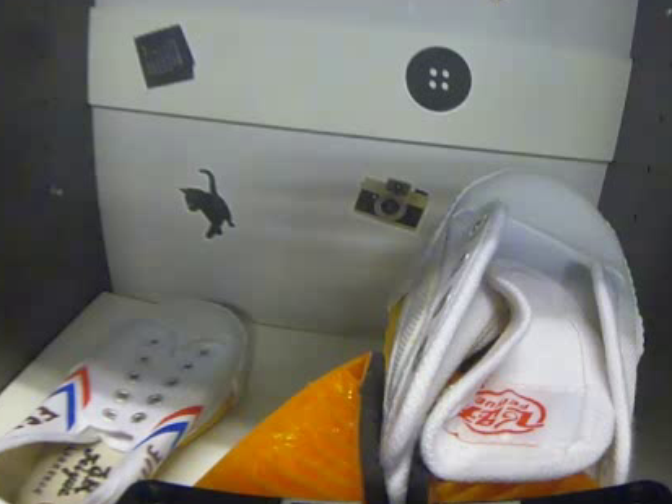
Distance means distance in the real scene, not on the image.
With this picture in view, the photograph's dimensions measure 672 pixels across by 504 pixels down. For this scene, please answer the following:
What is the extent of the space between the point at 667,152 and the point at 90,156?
352 millimetres

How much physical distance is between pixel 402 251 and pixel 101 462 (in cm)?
22.9

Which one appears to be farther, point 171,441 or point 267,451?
point 171,441

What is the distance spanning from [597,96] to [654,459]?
0.234m

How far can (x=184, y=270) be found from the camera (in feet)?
1.231

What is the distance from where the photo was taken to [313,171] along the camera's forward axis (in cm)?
32.1

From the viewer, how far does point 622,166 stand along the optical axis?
0.275 meters

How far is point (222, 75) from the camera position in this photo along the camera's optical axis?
11.80 inches

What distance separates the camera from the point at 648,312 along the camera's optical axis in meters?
0.233

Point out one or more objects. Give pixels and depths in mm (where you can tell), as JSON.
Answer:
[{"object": "white shoe", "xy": [516, 335]}, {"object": "cabinet floor", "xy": [296, 360], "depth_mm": 350}]

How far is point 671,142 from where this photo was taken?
217 mm

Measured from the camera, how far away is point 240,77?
0.980 feet

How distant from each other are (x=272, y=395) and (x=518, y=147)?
0.742ft

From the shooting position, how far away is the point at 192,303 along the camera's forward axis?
0.369m

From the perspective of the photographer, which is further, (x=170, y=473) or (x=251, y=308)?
(x=251, y=308)

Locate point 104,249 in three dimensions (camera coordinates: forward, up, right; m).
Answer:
(0.381, -0.005, -0.175)

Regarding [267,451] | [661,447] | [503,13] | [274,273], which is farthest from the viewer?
[274,273]

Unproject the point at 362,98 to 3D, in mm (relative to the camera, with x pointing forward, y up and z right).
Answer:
(295, 101, 14)
